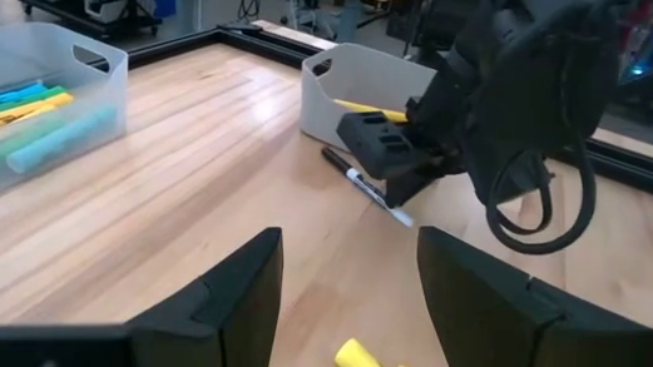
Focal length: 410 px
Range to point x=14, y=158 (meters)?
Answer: 0.328 meters
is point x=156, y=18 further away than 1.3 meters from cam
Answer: yes
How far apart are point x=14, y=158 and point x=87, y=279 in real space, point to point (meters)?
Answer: 0.138 meters
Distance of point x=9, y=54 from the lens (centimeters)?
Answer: 41.1 centimeters
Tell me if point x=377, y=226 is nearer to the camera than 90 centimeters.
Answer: yes
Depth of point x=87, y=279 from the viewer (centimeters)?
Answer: 27.7 centimeters
